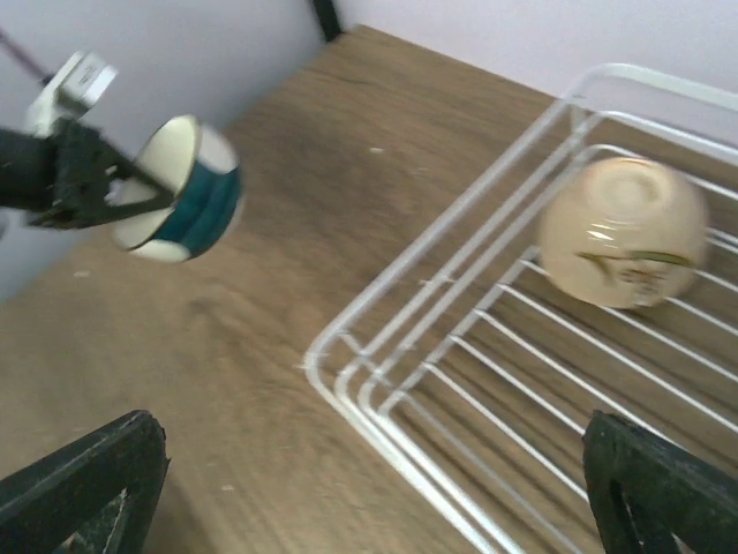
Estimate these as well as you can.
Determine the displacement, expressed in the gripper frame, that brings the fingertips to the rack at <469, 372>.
It's 7.5 cm right, 14.2 cm down and 21.3 cm forward.
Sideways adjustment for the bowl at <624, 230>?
Best guess: 16.4 cm right.
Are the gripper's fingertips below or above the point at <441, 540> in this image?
The gripper's fingertips appear above the point at <441, 540> in the image.
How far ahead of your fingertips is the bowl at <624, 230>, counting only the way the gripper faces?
20.8 cm more.
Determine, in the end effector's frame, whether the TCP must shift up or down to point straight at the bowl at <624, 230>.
It's down in the gripper's frame.
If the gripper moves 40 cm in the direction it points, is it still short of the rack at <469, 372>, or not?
no
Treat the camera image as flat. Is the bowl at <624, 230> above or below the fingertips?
The bowl at <624, 230> appears above the fingertips in the camera image.
